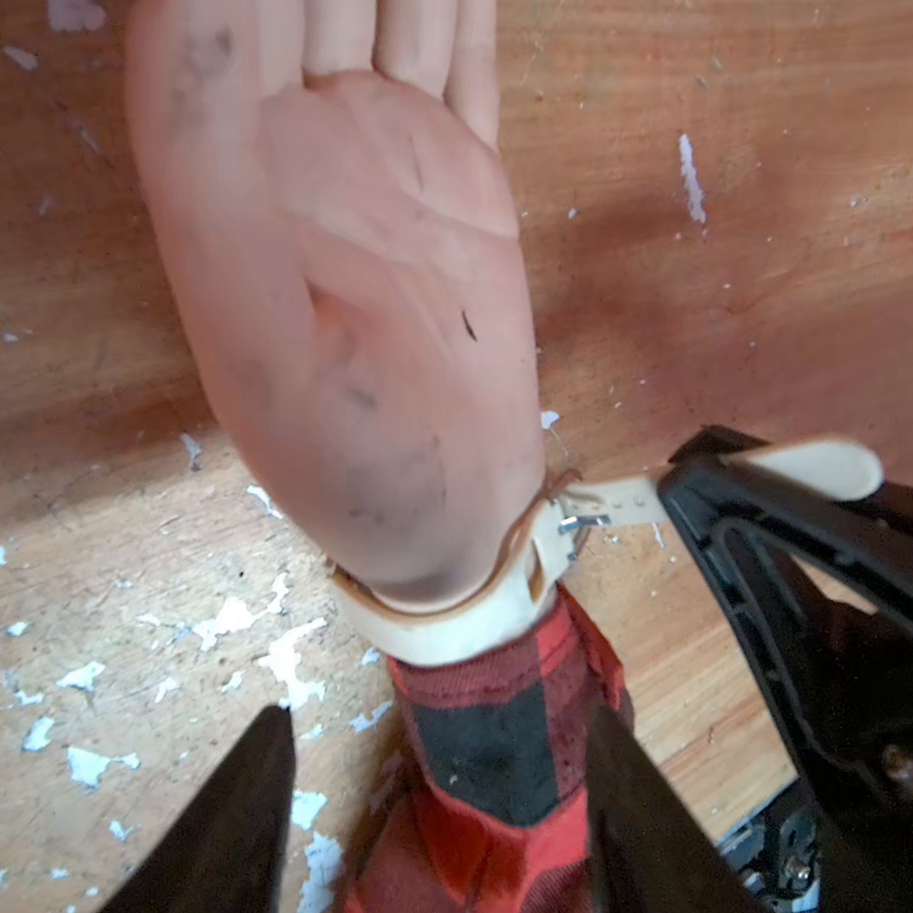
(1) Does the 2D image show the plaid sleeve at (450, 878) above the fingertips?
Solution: no
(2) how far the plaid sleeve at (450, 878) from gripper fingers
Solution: 0.100 meters
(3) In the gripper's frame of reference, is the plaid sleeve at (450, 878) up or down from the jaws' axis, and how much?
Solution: 0.097 meters down
